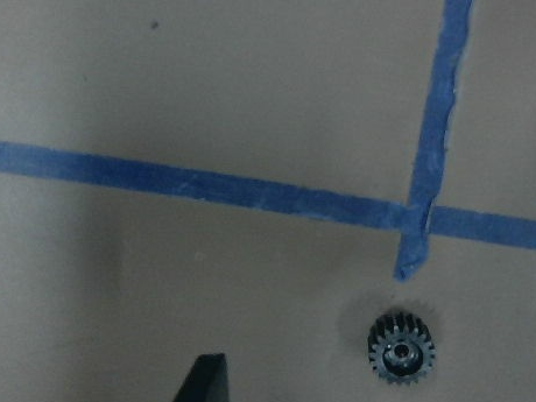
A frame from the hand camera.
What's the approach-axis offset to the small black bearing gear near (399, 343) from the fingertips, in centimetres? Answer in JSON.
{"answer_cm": 1.9}
